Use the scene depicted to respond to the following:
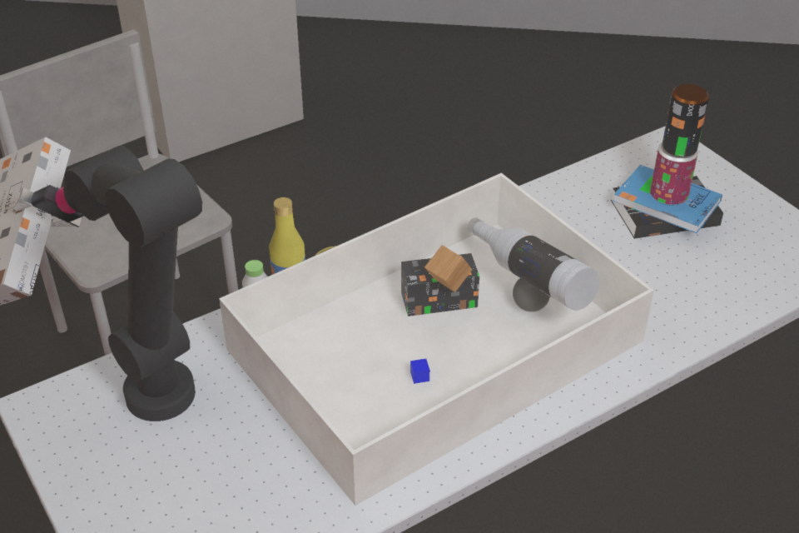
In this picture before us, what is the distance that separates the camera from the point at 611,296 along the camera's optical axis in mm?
1925

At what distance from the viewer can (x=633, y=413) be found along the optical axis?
3010mm

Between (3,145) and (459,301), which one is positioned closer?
(459,301)

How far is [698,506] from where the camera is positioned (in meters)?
2.777

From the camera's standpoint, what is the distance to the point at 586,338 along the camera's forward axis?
1783 millimetres

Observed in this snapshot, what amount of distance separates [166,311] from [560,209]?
0.889 meters

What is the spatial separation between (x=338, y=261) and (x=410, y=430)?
0.414 meters

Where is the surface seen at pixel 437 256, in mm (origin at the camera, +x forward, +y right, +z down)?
(1869, 64, -18)

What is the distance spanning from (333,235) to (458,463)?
1.944m

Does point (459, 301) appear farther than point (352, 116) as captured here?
No

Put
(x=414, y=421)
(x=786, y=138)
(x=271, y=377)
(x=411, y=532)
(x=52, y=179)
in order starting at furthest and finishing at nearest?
(x=786, y=138) > (x=411, y=532) > (x=52, y=179) > (x=271, y=377) > (x=414, y=421)

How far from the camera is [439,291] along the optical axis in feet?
6.309

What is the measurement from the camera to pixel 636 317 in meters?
1.845

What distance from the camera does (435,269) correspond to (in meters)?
1.860

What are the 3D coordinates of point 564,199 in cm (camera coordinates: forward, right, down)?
(220.8, 33.2, -13.5)

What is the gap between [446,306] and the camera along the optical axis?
6.395ft

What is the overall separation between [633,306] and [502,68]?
2679mm
